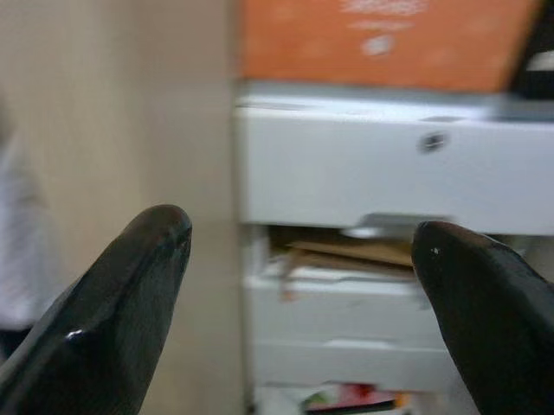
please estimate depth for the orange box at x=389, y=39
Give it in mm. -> 338 millimeters.
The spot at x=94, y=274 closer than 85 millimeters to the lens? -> Yes.
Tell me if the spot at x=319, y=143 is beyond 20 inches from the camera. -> No.
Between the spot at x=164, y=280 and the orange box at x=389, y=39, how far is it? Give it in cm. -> 34.1 centimeters.
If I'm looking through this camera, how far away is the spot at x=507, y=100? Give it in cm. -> 35.0 centimeters.
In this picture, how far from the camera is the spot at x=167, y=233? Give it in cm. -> 8.1 centimeters.
